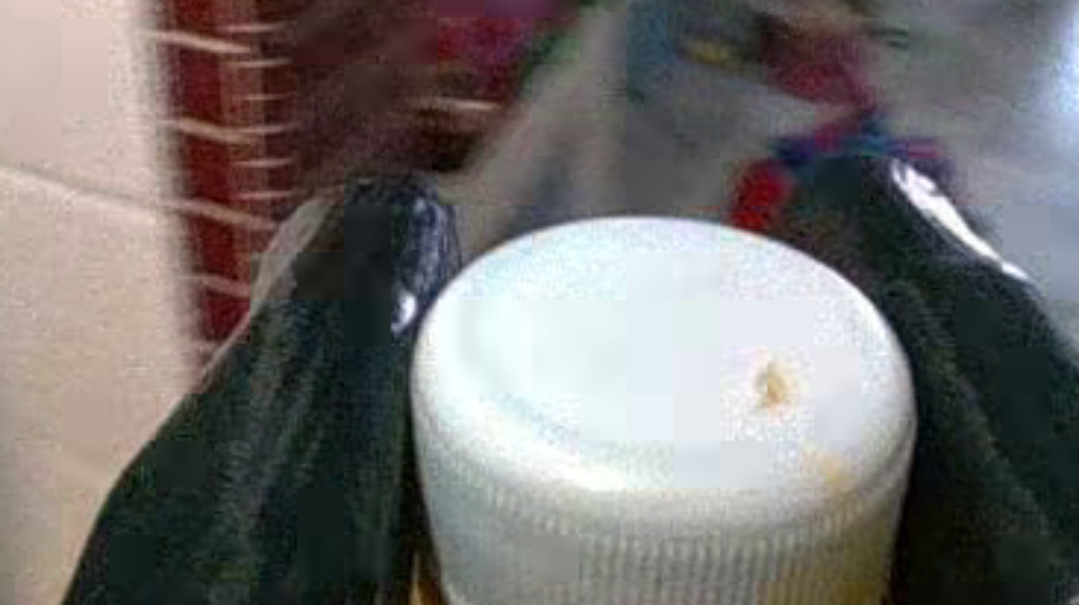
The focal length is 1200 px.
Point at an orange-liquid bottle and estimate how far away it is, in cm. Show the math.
Pixel: (665, 421)
Edge pixels: (429, 537), (888, 554)
Apparent span = √((888 − 429)² + (554 − 537)²) = 459 px
Actual span ≈ 2.4 cm
Depth = focal length × actual span / apparent span = 1200 × 2.4 / 459 = 6.3 cm
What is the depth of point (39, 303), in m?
0.711
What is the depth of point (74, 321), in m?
0.706
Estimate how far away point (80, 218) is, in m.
0.658
